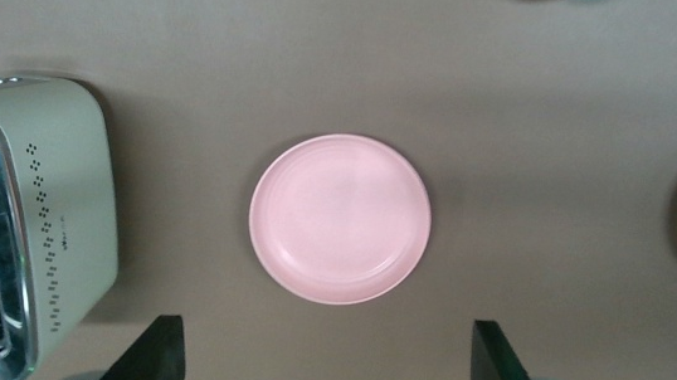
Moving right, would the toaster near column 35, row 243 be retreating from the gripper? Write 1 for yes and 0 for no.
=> 0
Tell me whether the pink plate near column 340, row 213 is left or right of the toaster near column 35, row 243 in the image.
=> Right.
